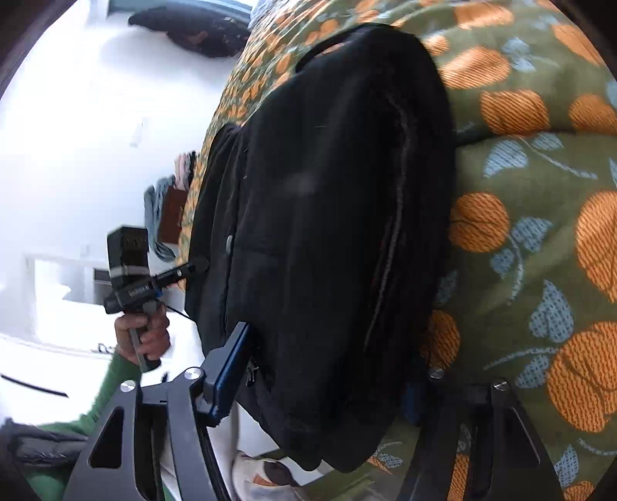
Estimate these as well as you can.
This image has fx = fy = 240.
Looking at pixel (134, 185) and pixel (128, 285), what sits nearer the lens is pixel (128, 285).
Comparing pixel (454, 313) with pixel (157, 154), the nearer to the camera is pixel (454, 313).
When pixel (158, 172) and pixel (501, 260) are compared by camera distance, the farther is pixel (158, 172).
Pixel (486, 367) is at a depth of 79 mm.
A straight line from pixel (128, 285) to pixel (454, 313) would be 319 mm long.
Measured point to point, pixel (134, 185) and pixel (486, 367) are 2302 mm apart.
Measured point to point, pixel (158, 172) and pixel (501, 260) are 2280 mm apart.
